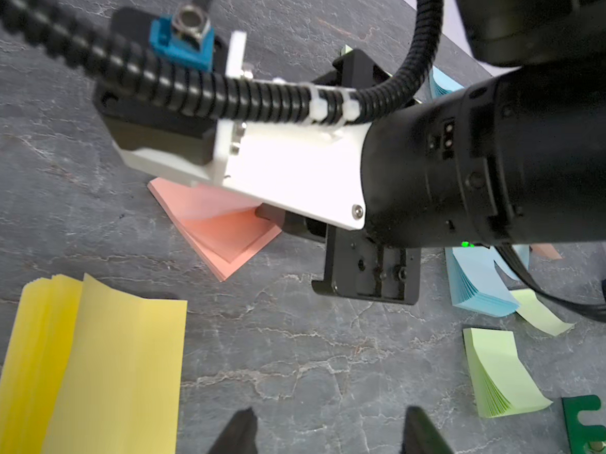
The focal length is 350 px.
Q1. In this wrist-cam shot, is the pale yellow-green page at (112, 425) on the left or the right side of the fingers?
A1. Left.

Q2. What is the distance between the camera and the pale yellow-green page at (112, 425)?
A2. Roughly 167 millimetres.

